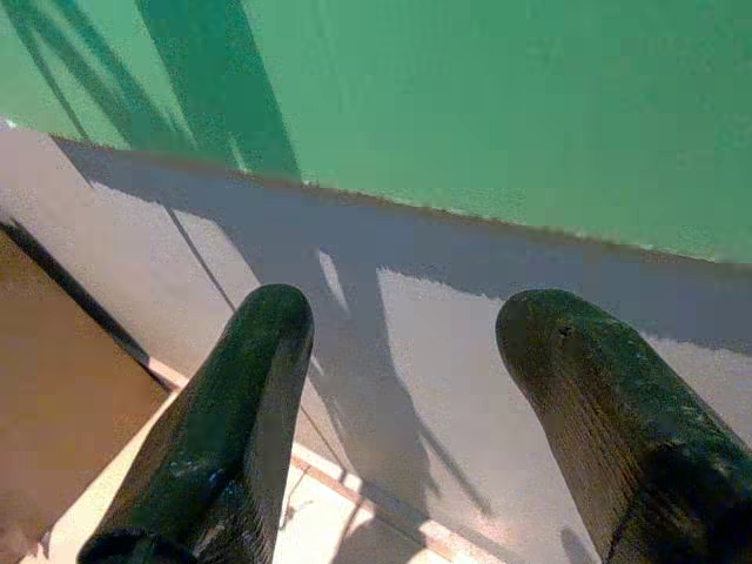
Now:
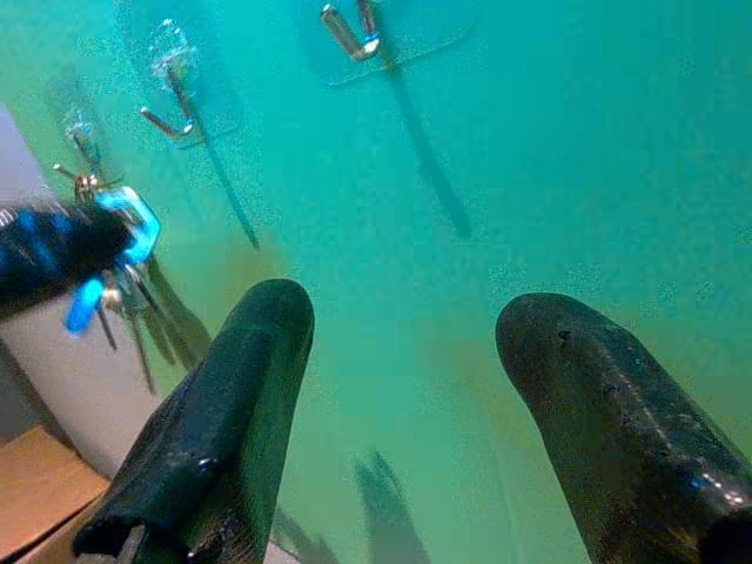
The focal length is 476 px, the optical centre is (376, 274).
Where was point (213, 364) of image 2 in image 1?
on the gripper
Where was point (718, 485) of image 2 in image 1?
on the gripper
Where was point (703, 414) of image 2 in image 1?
on the gripper
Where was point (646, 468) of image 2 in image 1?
on the gripper
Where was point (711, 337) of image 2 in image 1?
out of view
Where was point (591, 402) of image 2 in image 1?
on the gripper
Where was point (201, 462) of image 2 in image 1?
on the gripper
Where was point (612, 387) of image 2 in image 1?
on the gripper
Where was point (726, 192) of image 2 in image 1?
out of view
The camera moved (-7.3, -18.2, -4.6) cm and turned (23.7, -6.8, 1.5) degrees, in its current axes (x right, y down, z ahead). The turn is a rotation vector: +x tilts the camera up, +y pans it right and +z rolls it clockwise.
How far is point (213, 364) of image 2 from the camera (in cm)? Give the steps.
Same point in image 1: it moves with the camera, so can't triangulate
Depth ≈ 7.0 cm
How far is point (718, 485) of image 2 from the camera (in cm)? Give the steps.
Same point in image 1: it moves with the camera, so can't triangulate
Depth ≈ 5.5 cm
